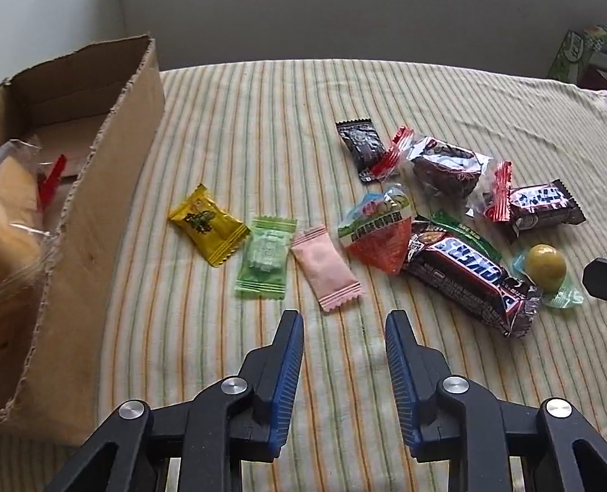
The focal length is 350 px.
- Euclidean distance the cardboard box located at column 70, row 218 to point column 297, row 206 (centimeters): 12.4
- distance from camera to point column 554, row 156 (centimeters): 24.0
- the cardboard box located at column 70, row 218 z distance from camera (centimeters): 11.5
- depth of point column 494, row 314 (centimeters): 14.3
- point column 84, row 366 depth (from camera) (centimeters): 12.2
- depth at point column 525, row 313 (centimeters): 14.5
